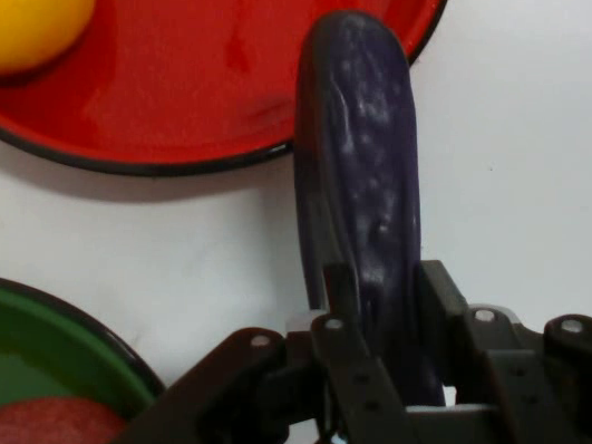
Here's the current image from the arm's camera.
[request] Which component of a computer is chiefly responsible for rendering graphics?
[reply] The graphics processing unit (GPU).
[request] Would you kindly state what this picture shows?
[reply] The picture shows a black gripper around a dark purple eggplant-like object on a white surface, with a red dish holding something yellow and a green dish holding something reddish nearby.
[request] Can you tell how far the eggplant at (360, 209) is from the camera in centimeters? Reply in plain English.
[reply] Approximately 19.8 cm.
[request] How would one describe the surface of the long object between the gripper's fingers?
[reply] Its surface is glossy and slightly bumpy, with pale reflections of light.
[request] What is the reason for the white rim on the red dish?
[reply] The rim is black, not white.
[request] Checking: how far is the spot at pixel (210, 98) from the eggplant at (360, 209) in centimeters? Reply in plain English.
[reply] Looks like 12.7 cm.
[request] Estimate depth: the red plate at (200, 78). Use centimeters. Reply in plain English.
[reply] About 30.4 cm from the camera.
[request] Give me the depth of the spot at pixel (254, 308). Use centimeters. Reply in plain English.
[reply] 26.3 cm.
